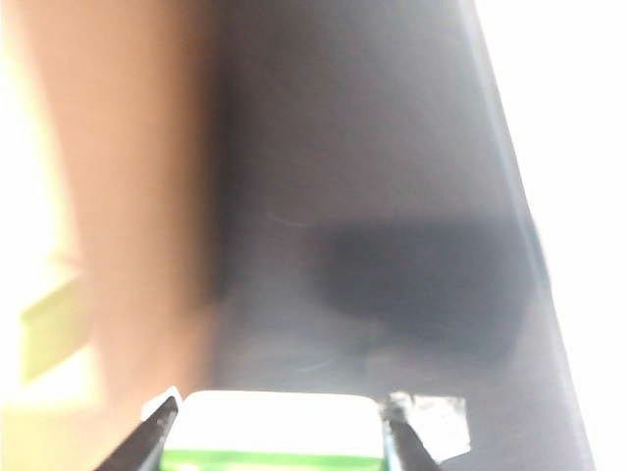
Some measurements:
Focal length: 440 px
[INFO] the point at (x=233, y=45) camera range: 0.11 meters
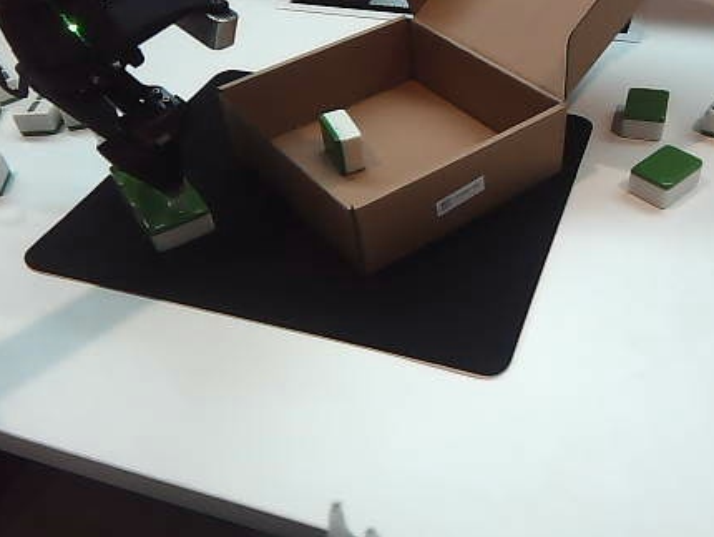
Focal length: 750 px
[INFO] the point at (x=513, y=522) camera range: 0.37 meters
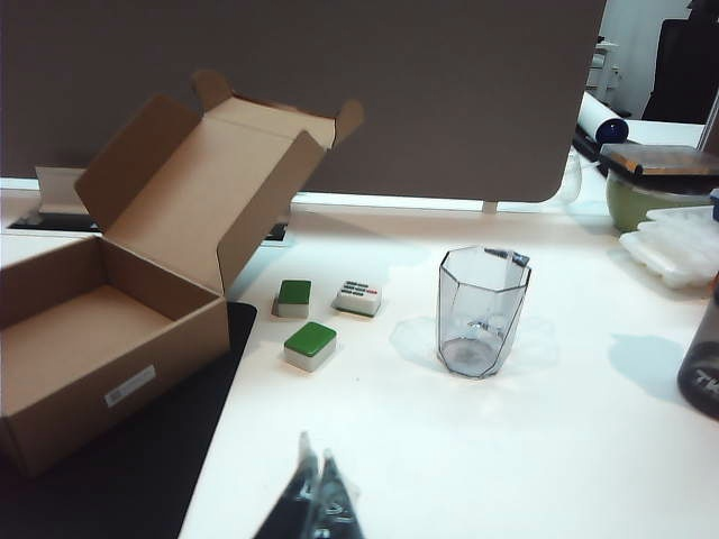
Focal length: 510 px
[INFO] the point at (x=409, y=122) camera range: 0.74 meters
